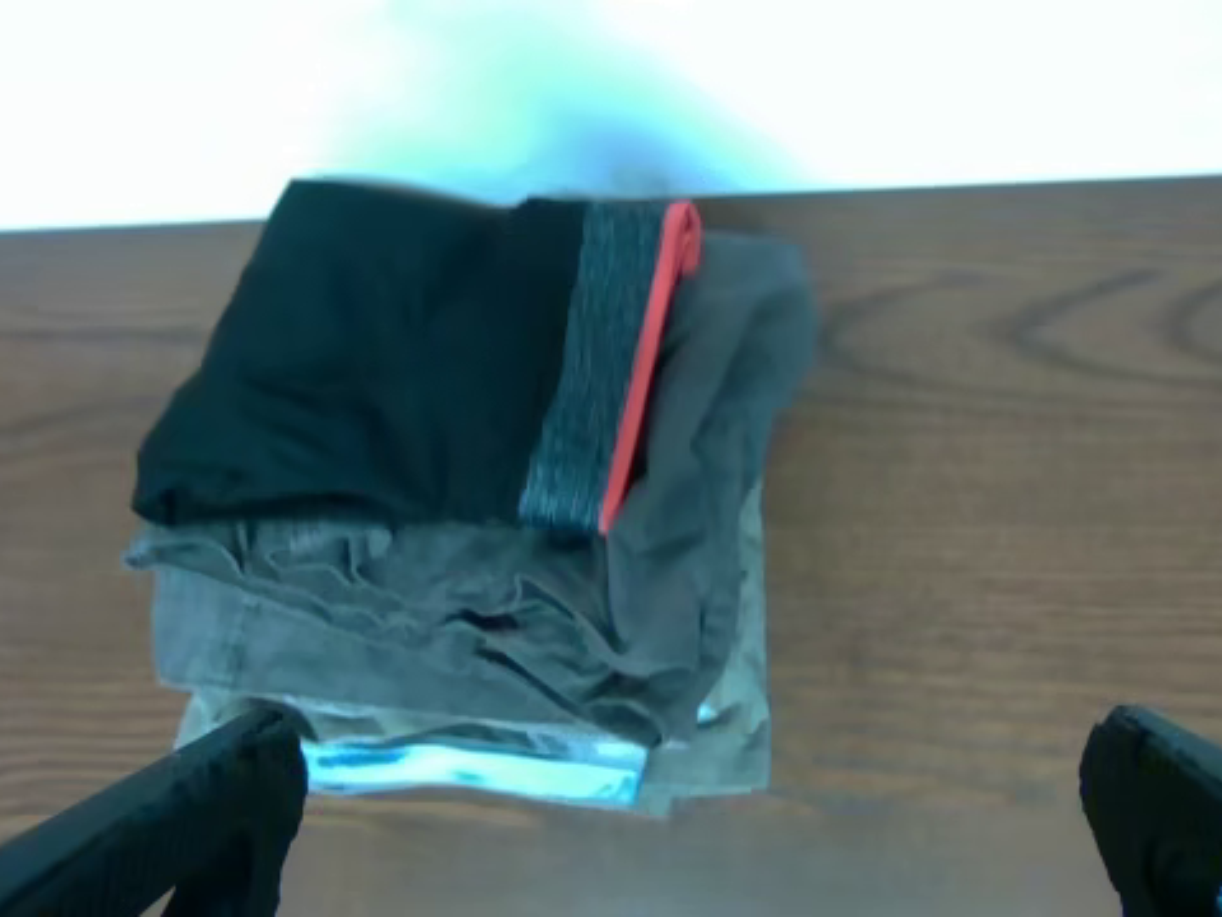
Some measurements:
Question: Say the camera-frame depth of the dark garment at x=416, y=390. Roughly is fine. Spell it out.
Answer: Thirty-nine centimetres.

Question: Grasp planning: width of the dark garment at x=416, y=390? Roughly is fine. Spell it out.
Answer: Twenty-one centimetres.

